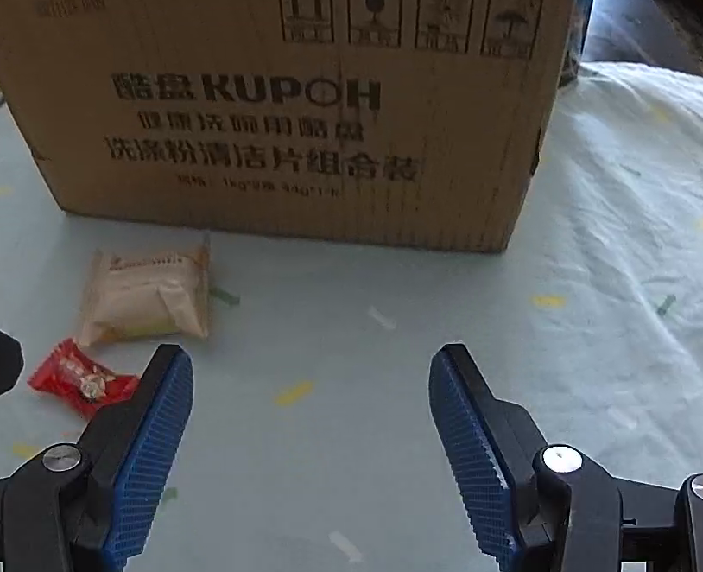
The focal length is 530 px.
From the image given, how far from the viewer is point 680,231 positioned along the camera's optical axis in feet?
0.82

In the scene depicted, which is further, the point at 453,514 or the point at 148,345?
the point at 148,345

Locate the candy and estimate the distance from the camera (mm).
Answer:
(84, 382), 190 mm

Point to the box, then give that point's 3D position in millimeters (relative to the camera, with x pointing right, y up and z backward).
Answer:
(295, 66), at (-18, 72, -165)

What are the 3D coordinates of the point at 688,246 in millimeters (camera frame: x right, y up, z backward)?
(180, 14, -243)

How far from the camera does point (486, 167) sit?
194 mm

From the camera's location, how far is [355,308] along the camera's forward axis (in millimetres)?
227

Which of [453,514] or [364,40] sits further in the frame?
[453,514]

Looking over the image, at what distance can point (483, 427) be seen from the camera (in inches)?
3.65

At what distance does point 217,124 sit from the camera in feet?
0.63

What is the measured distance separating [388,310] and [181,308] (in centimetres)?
8.5

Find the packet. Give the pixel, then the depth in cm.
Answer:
[148, 295], 19.9 cm

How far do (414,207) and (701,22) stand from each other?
1596 mm

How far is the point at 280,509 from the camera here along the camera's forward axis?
17.8 cm

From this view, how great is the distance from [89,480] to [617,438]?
7.48 inches

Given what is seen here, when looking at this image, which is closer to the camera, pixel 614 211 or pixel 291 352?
pixel 291 352

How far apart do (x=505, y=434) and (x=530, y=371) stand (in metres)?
0.13

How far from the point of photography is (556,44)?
147 mm

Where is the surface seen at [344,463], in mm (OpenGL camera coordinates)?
(-2, -65, -188)

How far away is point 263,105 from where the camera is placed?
18.1 centimetres
